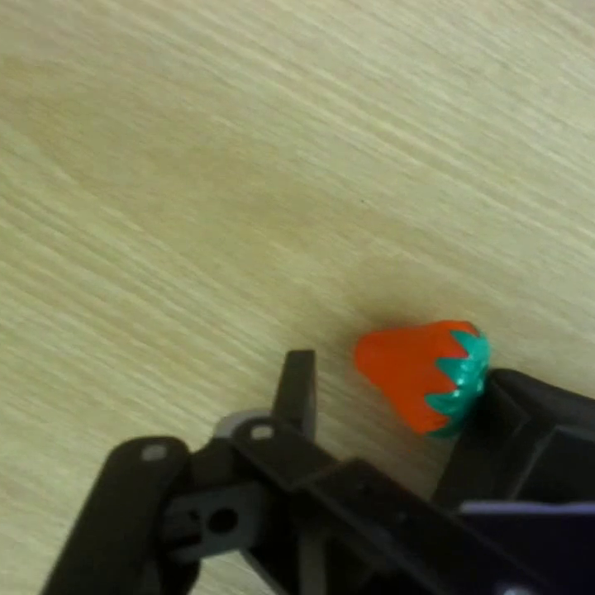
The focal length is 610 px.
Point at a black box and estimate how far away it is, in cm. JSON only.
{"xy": [496, 437], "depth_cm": 20.6}
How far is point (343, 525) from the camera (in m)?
0.086
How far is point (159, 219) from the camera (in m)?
0.239
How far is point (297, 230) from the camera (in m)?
0.242
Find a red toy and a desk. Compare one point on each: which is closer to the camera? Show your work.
Red toy: at (409, 373), depth ≈ 21.3 cm
Desk: at (89, 207), depth ≈ 23.7 cm
Comparison: 21.3 < 23.7
Answer: red toy
